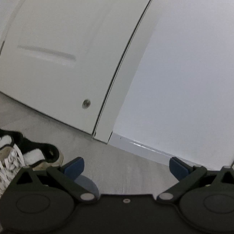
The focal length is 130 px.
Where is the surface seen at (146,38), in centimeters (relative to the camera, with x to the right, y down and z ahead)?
(11.8, -33.6, 48.7)

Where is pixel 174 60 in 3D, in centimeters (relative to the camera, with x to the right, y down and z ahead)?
(23.9, -24.5, 50.0)

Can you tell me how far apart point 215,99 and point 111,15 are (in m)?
0.623

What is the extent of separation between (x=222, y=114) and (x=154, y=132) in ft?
1.224

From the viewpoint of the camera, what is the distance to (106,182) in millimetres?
369

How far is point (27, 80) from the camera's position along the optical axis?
0.578m

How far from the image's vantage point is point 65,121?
60.7 cm

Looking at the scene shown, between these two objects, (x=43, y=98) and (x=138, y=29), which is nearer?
(x=138, y=29)

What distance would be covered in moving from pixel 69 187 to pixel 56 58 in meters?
0.625

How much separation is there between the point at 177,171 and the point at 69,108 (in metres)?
0.561

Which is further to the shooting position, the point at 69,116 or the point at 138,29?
the point at 69,116

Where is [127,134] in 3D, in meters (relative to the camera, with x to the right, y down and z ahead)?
(0.047, 0.080, 0.595)

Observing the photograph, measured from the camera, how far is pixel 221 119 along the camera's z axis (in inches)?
20.59

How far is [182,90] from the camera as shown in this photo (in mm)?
526

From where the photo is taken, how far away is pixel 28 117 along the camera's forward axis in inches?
21.25

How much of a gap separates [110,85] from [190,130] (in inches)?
16.57

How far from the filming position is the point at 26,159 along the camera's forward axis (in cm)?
22.2

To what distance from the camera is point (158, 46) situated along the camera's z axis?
49.4cm

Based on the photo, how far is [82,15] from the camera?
482mm

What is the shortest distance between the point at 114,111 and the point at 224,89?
1.824ft
